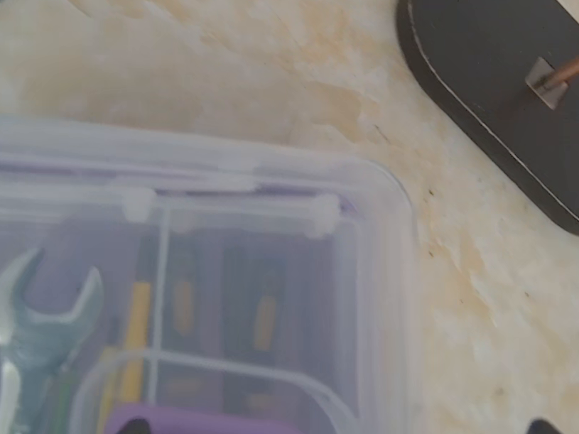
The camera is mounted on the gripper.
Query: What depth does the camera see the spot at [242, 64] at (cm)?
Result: It's about 25.1 cm away.
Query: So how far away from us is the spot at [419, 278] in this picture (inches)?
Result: 10.3 in, roughly.
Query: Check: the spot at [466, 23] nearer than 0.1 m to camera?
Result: no
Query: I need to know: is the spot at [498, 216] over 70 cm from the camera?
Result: no
